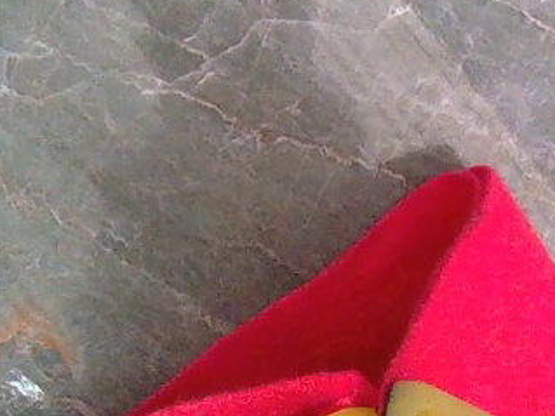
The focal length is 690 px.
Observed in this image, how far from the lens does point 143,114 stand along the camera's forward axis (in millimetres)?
134

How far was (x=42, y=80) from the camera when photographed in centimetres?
13.1

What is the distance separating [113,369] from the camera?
14.6cm

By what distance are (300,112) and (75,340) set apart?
0.064 m

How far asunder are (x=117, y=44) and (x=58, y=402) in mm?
73

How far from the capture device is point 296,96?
13.4 centimetres

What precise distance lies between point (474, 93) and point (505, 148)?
0.046 feet

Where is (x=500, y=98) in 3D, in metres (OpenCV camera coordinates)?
(0.046, -0.023, 0.137)

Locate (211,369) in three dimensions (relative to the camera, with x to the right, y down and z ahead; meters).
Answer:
(-0.013, 0.032, 0.143)

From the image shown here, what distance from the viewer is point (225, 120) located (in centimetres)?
13.5

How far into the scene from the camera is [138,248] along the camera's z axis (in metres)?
0.140

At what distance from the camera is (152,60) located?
131mm

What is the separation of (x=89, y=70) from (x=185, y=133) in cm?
2.1

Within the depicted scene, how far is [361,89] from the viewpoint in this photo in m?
0.135

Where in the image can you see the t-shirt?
[522,329]
